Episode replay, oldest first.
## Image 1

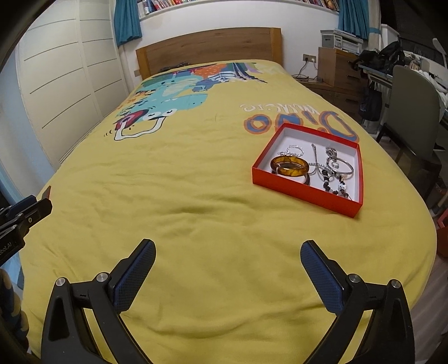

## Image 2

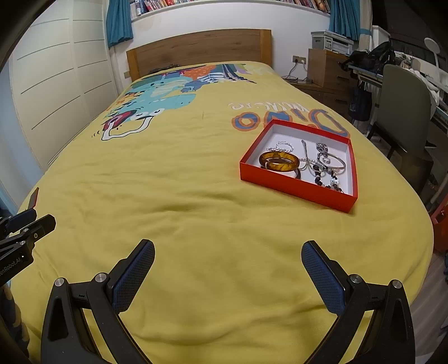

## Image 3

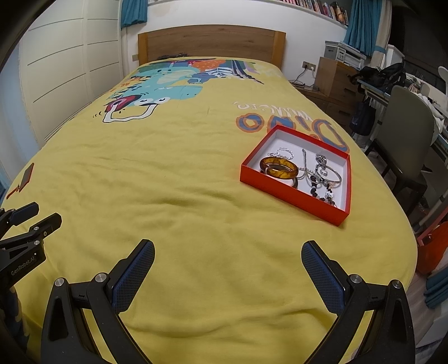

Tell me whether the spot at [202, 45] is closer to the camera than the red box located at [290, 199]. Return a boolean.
false

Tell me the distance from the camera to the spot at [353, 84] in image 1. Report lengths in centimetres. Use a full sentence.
The z-distance from the camera to the spot at [353, 84] in image 1 is 114.3 cm.

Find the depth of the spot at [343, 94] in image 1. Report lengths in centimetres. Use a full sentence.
The camera is separated from the spot at [343, 94] in image 1 by 125.3 cm.

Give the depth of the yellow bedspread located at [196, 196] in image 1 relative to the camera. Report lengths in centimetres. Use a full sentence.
From where the picture was taken, the yellow bedspread located at [196, 196] in image 1 is about 30.4 cm away.

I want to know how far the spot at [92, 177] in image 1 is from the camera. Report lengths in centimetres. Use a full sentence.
The camera depth at the spot at [92, 177] in image 1 is 40.4 cm.

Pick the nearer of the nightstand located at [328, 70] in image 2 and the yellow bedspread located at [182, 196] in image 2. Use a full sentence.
Out of the nightstand located at [328, 70] in image 2 and the yellow bedspread located at [182, 196] in image 2, closest to the camera is the yellow bedspread.

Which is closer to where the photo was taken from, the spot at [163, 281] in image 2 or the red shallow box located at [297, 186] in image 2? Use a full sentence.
Between the spot at [163, 281] in image 2 and the red shallow box located at [297, 186] in image 2, the lens is nearest to the spot at [163, 281] in image 2.

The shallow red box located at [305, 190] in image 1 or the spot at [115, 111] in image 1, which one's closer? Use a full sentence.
Comparing the spot at [115, 111] in image 1 and the shallow red box located at [305, 190] in image 1, the smaller distance from the camera belongs to the shallow red box located at [305, 190] in image 1.

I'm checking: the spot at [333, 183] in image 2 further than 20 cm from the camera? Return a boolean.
true

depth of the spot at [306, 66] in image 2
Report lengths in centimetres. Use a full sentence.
The range from the camera to the spot at [306, 66] in image 2 is 144.4 cm.

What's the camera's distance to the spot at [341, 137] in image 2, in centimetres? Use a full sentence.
The spot at [341, 137] in image 2 sits 33.1 cm from the camera.

